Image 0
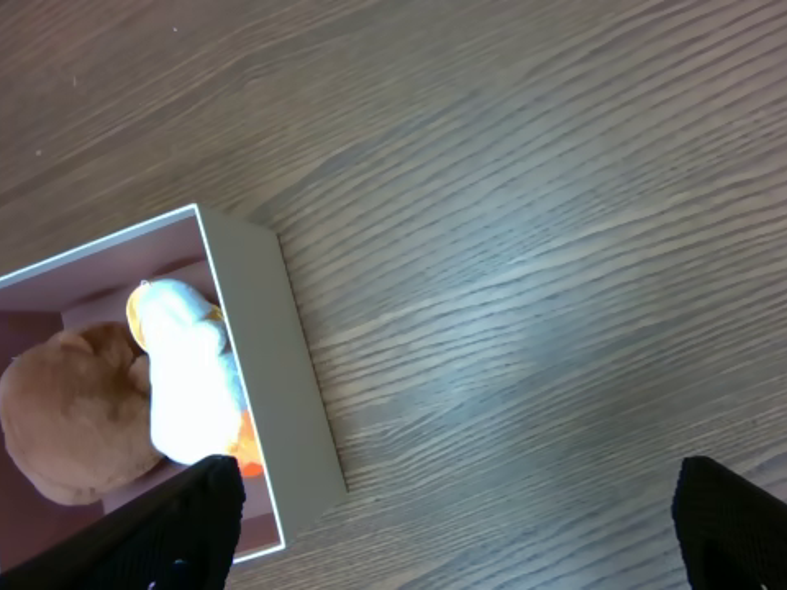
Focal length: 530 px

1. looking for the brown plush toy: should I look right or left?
Left
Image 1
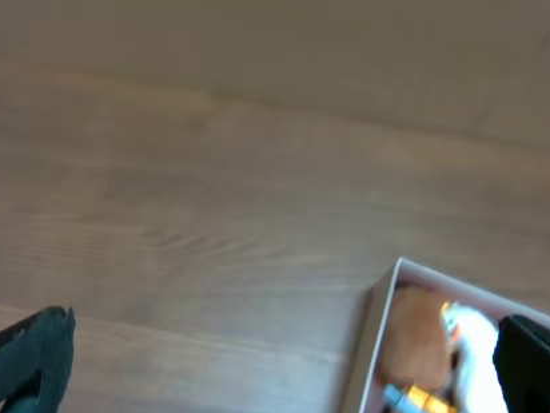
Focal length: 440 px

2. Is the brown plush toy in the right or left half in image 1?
Right
